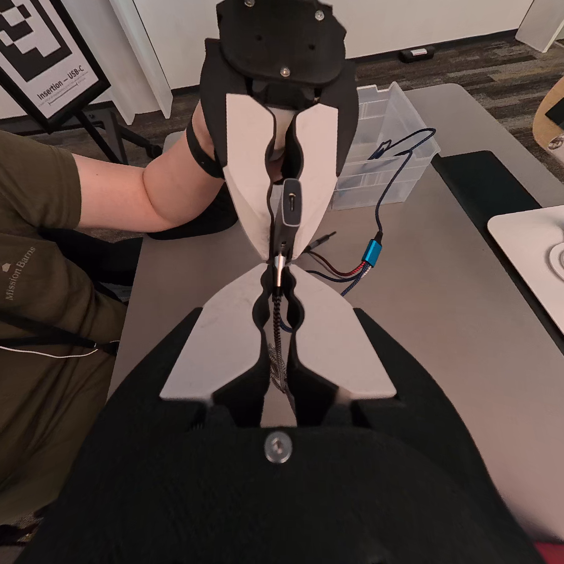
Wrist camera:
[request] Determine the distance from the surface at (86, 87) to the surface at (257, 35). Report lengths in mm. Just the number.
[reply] 839
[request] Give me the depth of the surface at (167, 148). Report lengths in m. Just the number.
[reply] 0.588
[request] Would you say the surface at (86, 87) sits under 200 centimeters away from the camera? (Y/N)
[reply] Y
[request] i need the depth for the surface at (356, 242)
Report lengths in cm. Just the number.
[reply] 39.7
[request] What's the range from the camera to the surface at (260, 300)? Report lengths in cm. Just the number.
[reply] 10.1
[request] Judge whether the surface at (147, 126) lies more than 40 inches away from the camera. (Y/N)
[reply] Y
